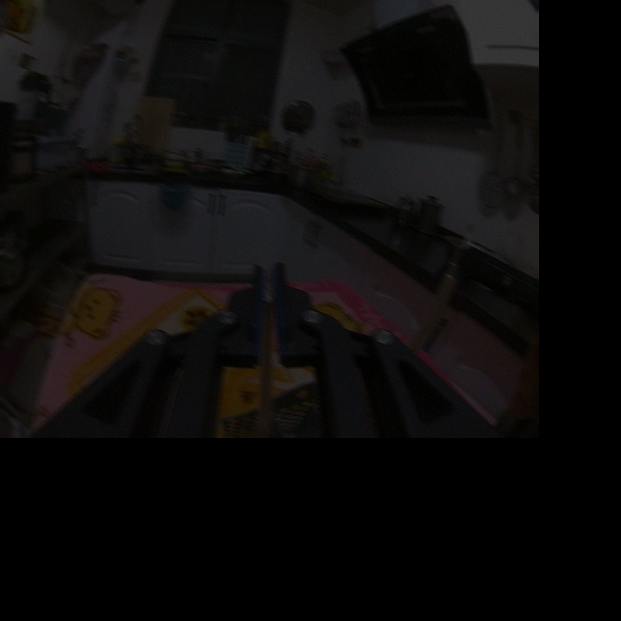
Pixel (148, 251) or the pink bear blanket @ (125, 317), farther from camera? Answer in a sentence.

From the camera's viewpoint, the farther of pixel (148, 251) and the pink bear blanket @ (125, 317) is pixel (148, 251).

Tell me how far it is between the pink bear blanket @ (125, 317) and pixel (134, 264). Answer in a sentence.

The segment joining the pink bear blanket @ (125, 317) and pixel (134, 264) has a length of 1.079 metres.

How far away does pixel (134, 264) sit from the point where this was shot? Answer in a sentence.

Pixel (134, 264) is at a depth of 1.292 metres.

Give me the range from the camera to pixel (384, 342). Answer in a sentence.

Measured from the camera, pixel (384, 342) is 0.061 metres away.

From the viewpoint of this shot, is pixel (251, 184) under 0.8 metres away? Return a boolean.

False

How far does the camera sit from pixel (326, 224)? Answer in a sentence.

Pixel (326, 224) appears at a camera distance of 0.991 metres.

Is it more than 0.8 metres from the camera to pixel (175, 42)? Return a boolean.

True

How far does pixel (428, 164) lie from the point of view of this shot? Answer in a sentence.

Looking through the camera, pixel (428, 164) is about 0.997 metres away.

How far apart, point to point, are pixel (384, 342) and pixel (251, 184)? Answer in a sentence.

The distance separating pixel (384, 342) and pixel (251, 184) is roughly 1.337 metres.

